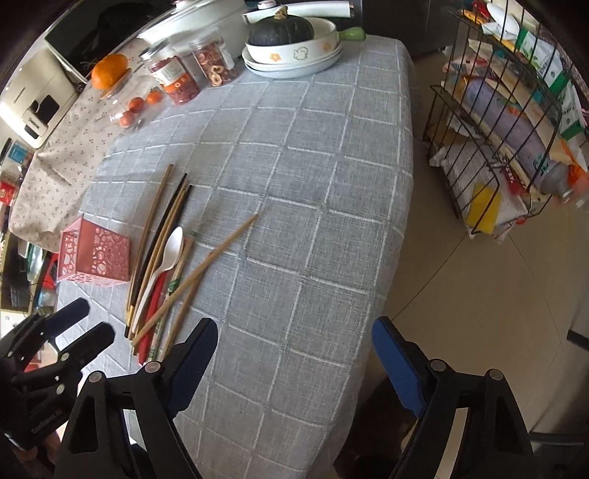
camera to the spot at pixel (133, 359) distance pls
Approx. 23.8 centimetres.
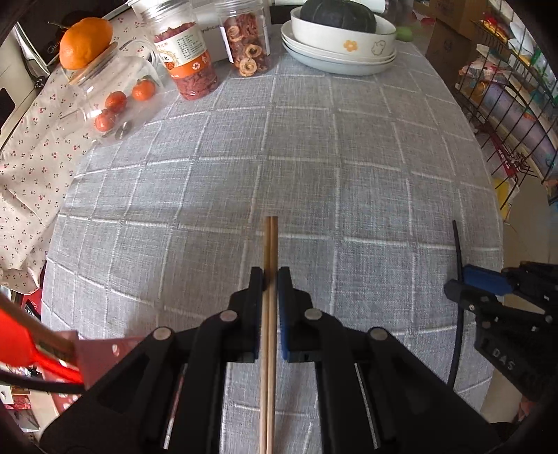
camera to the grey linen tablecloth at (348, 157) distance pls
Approx. 18.2 centimetres.
